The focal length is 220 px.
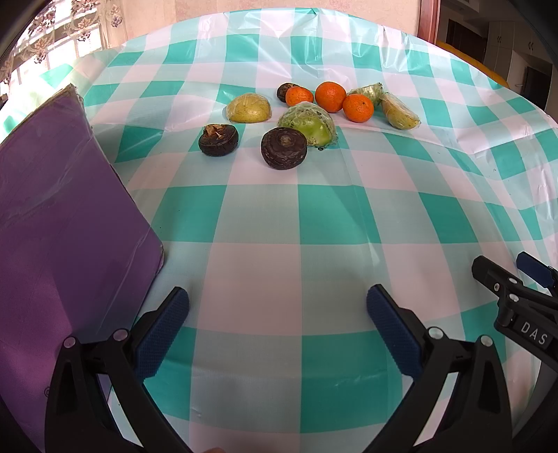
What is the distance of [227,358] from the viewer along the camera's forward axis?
9.4 centimetres

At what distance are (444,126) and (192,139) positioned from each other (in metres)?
0.390

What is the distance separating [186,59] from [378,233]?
0.394m

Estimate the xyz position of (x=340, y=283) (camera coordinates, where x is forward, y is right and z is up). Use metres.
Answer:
(0.119, 0.036, -0.032)

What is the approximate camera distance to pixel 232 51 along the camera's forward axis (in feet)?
0.867

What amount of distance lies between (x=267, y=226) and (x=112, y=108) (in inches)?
10.64

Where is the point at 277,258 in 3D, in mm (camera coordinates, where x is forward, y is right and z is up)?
(130, -1, -18)

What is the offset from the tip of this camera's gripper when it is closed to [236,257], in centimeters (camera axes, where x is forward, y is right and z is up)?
(0.0, -2.6, 1.7)

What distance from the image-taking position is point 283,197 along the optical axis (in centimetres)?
16.1

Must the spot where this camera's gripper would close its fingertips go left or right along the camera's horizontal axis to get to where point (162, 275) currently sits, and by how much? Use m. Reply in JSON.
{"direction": "left", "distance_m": 0.074}

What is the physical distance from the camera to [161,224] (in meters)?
0.147

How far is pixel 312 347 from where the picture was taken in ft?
0.321

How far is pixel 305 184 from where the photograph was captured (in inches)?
6.66

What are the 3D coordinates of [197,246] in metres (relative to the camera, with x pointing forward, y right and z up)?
(0.136, -0.054, -0.011)

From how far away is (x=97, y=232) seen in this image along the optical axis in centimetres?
6.9

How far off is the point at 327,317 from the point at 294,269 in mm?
34

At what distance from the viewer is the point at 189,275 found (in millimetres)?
123

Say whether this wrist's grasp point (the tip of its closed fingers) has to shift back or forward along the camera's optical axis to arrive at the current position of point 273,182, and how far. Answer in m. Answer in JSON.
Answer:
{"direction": "forward", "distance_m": 0.040}

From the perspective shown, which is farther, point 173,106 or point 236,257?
point 173,106

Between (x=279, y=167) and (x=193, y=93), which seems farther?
(x=193, y=93)

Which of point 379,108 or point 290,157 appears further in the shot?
point 379,108

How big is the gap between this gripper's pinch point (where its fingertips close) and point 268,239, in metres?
0.030

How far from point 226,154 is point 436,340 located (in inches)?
8.23

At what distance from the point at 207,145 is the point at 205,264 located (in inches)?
4.62

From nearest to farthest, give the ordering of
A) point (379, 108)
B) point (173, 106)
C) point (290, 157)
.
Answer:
point (290, 157), point (173, 106), point (379, 108)

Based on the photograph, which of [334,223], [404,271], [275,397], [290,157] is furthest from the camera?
[290,157]

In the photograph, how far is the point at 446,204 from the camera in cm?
15.9
